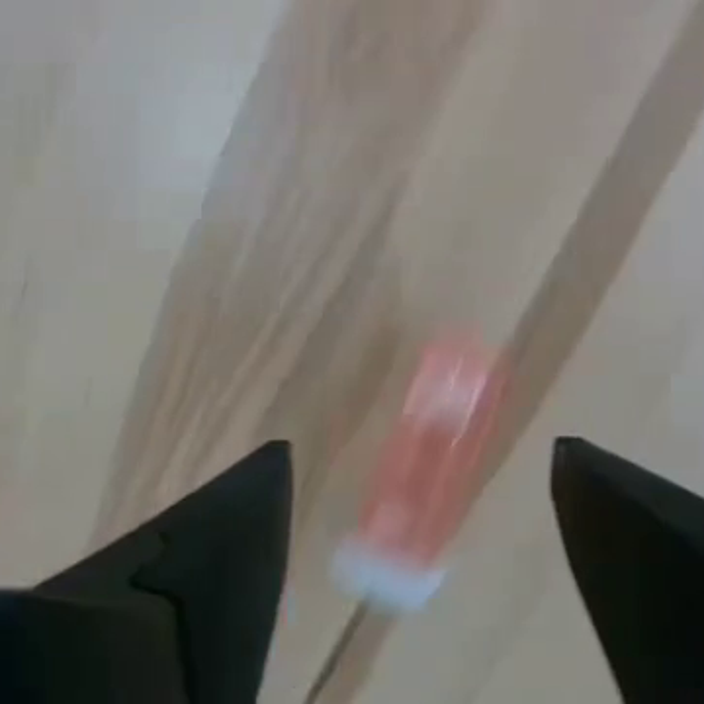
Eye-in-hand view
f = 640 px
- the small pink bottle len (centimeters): 8
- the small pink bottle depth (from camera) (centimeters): 17
